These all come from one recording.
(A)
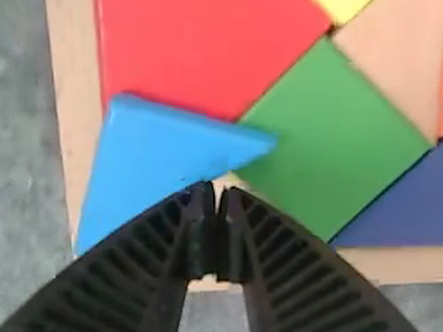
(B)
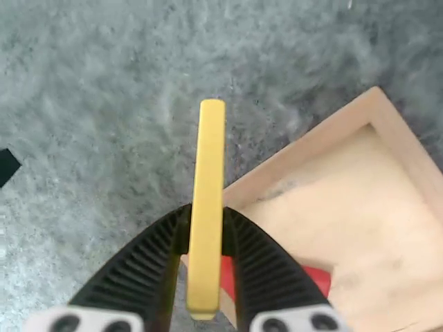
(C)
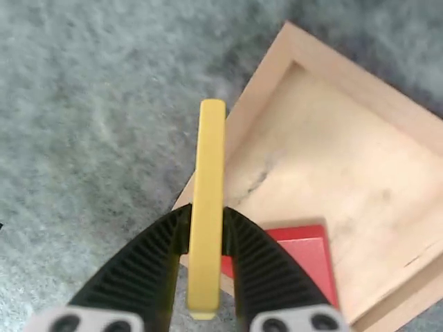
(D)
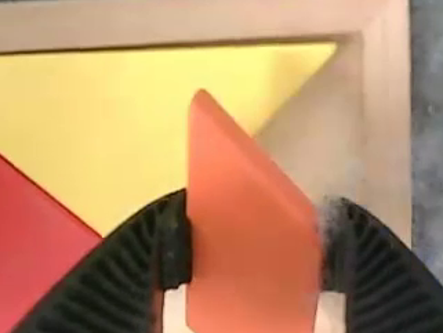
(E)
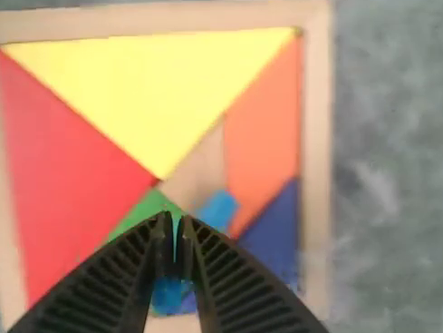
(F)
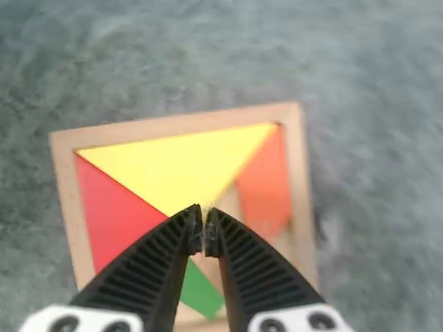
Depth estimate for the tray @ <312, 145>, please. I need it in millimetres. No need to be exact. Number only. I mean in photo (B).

139

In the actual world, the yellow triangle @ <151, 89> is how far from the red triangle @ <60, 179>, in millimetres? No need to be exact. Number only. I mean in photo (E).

45

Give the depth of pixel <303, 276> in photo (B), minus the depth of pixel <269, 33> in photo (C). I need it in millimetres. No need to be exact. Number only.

-36

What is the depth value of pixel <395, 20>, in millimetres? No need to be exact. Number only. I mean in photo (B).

123

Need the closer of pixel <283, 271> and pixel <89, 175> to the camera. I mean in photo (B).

pixel <283, 271>

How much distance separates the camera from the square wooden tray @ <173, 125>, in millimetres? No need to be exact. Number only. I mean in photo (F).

160

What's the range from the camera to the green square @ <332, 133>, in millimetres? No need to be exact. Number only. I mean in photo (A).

139

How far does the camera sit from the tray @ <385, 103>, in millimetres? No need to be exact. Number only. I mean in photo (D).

138

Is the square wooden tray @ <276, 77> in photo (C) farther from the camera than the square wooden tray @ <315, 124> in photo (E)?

No.

